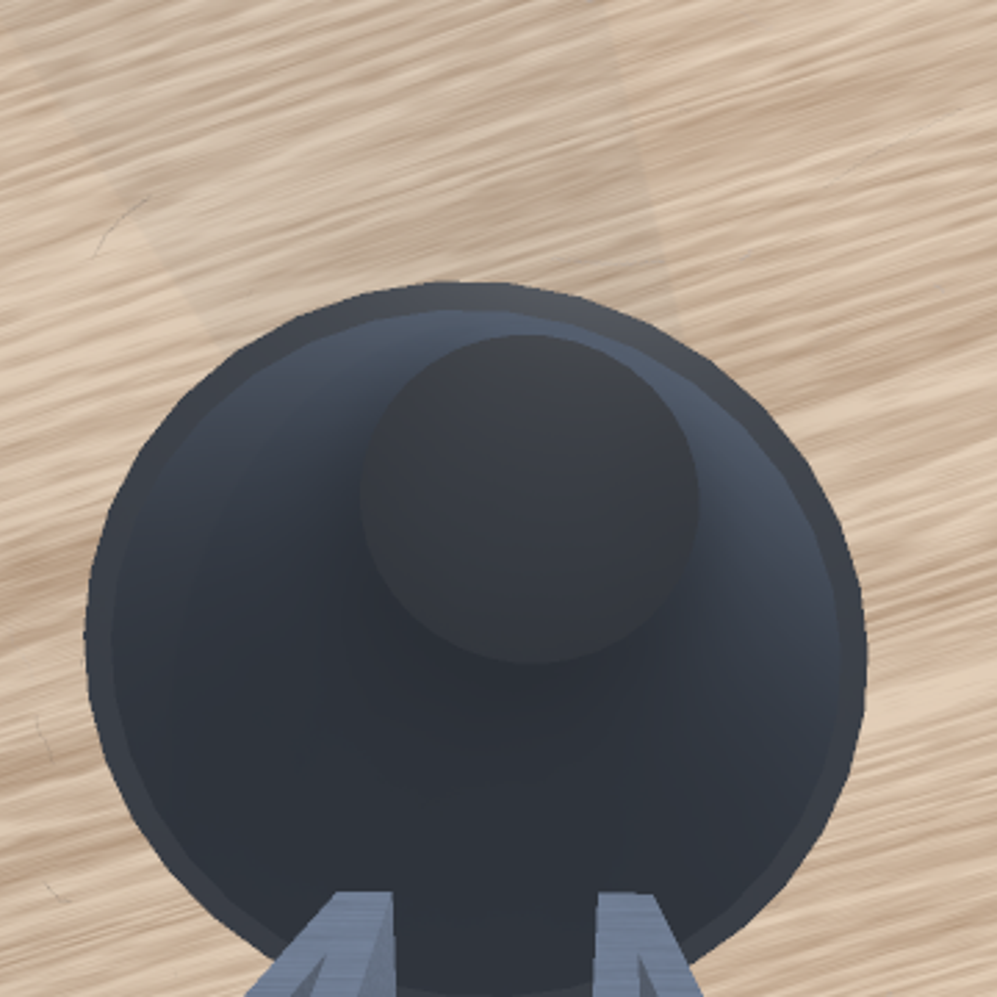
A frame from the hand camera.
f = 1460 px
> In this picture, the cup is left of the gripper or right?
left
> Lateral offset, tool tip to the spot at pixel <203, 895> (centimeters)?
left: 3.9 centimeters
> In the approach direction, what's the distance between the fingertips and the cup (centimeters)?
12.4 centimeters
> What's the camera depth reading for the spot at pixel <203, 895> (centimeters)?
16.8 centimeters
